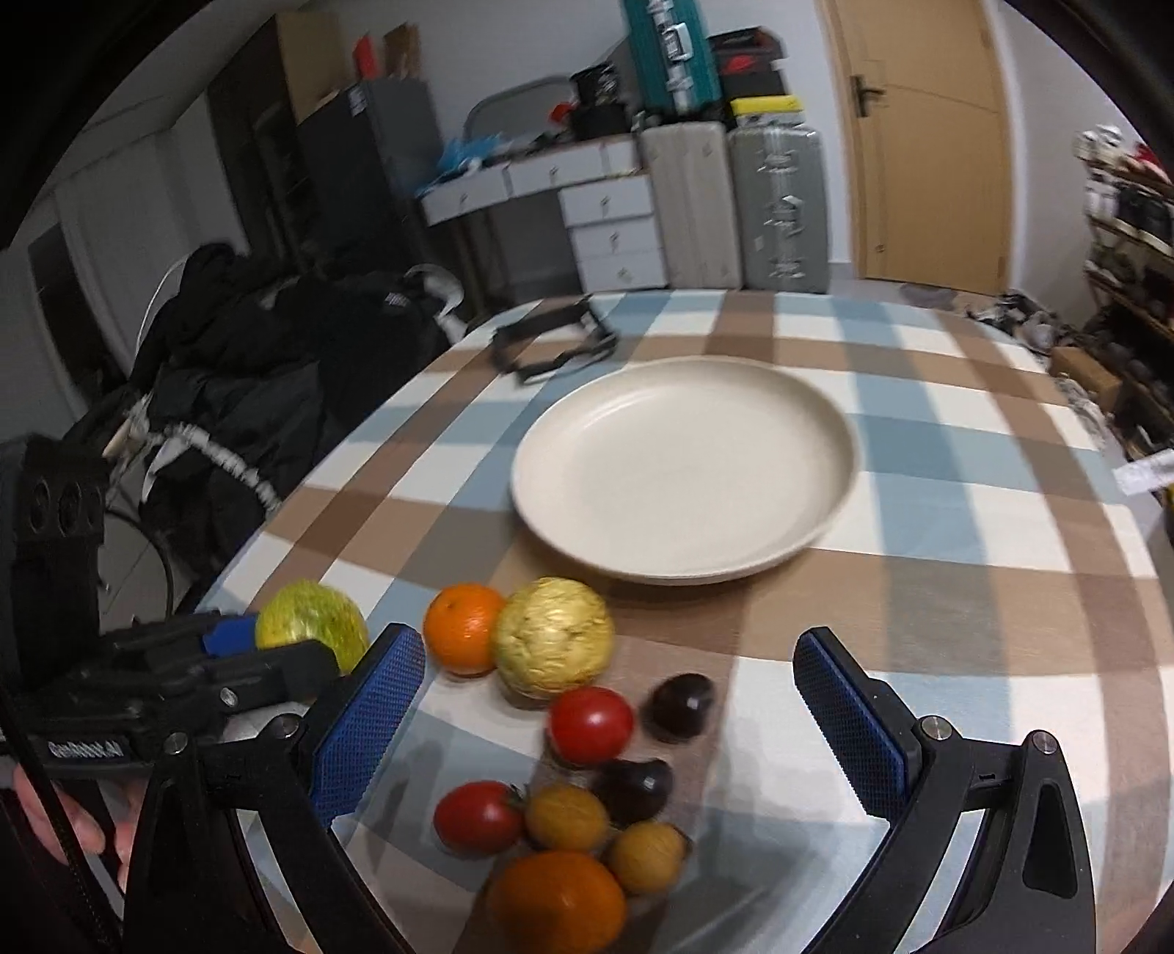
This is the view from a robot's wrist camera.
### How wide must the gripper open to fit around the wrinkled yellow fruit at <556, 630>?
About 1.8 inches, judging by the image.

### Could you estimate how far the plate is from the camera?
Depth: 10.3 inches.

### As seen in the photo, which lies farther from the camera: the wrinkled yellow fruit at <556, 630> or the orange at <462, 614>?
That's the orange.

